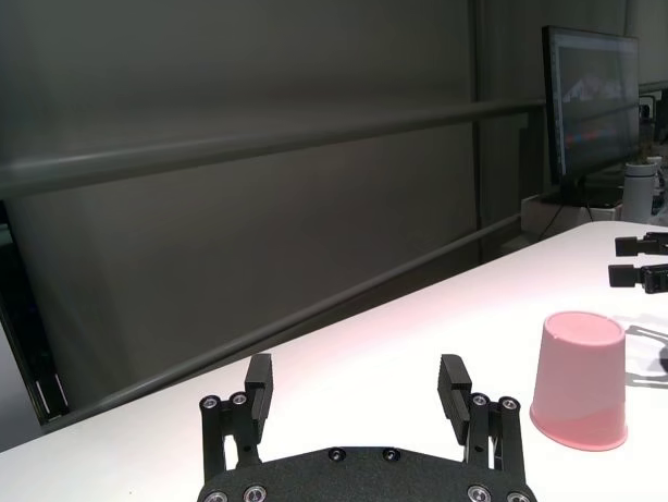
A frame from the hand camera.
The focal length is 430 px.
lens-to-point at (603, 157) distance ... 4.0 ft
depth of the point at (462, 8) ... 4.3 ft
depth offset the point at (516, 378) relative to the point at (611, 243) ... -1.0 ft
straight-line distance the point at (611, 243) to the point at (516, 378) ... 1.5 ft
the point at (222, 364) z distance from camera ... 2.7 ft
